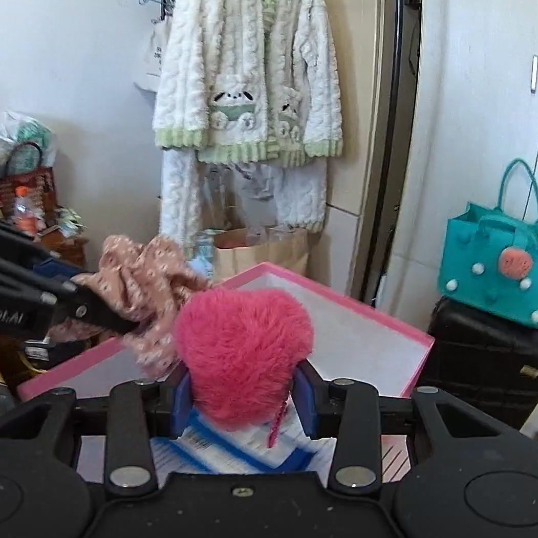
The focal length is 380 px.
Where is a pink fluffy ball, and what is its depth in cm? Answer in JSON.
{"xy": [241, 343], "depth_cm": 13.1}
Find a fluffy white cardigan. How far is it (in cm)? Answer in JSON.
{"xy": [250, 82], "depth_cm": 87.5}
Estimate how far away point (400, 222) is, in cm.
101.3
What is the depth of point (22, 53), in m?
0.969
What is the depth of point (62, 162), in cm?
126.3
